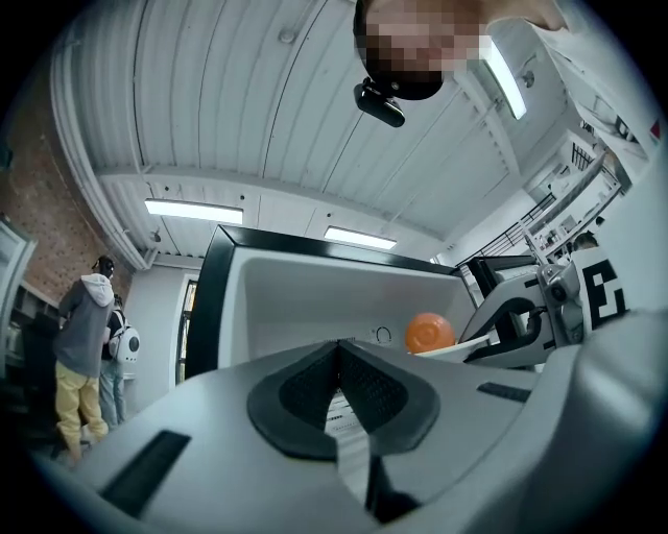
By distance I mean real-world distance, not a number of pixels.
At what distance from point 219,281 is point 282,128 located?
170.8 cm

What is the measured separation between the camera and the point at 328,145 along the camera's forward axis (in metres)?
1.360

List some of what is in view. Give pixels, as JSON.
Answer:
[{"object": "food", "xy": [429, 333]}]

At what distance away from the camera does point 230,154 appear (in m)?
1.225

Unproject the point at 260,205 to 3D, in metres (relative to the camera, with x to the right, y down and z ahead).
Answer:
(-0.962, -0.788, 1.850)

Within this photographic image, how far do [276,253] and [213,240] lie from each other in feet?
0.178

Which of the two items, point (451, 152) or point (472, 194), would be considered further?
point (472, 194)

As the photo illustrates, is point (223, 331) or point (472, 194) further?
point (472, 194)

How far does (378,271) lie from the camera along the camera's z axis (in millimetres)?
169

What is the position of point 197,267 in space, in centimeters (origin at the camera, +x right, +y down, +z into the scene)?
(-260.4, 1.4, 243.9)

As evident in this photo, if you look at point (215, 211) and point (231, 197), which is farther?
point (231, 197)

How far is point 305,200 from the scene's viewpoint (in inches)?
67.01

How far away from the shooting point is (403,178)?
180.5 cm

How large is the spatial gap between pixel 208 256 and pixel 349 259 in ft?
0.412

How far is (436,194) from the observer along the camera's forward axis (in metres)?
2.066

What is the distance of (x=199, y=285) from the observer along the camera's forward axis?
0.091 meters

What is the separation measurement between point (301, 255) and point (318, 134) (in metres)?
1.688

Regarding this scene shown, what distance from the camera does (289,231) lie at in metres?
2.350
